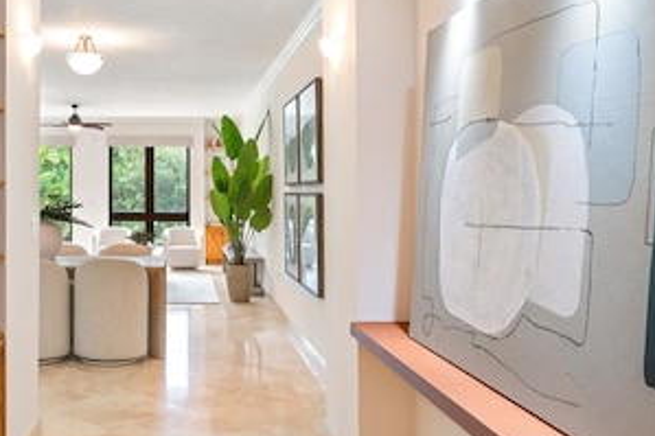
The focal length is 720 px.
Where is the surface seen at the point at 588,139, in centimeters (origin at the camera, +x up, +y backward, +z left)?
(19, -189, -61)

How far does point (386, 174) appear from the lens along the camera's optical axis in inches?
129

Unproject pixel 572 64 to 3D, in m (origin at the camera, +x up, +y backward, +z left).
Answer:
(0.39, -1.96, -0.60)

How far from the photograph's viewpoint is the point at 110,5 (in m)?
4.98

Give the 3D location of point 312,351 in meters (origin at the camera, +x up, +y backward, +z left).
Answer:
(-1.07, -5.84, 0.15)

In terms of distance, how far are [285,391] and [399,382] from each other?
6.12 feet

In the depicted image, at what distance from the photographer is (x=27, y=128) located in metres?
3.41

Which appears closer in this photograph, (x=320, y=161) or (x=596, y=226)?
(x=596, y=226)

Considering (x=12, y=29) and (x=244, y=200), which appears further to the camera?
(x=244, y=200)

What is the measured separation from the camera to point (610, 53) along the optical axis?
1813 millimetres

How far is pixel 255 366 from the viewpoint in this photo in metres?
5.64

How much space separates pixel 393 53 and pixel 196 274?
838 cm

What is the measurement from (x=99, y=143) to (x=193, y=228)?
225 centimetres

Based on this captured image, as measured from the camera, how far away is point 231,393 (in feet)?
16.1

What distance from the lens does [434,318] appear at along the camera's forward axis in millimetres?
2789

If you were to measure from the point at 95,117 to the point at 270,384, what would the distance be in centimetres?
816

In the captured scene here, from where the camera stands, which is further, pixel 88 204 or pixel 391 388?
pixel 88 204

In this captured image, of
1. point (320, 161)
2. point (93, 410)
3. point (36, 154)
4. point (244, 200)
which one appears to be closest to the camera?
point (36, 154)

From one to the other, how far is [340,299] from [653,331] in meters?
2.11

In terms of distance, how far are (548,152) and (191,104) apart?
9.17m

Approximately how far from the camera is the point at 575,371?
1881 mm

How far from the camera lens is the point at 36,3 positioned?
356cm

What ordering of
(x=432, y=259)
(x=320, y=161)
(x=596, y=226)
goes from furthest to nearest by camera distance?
(x=320, y=161)
(x=432, y=259)
(x=596, y=226)
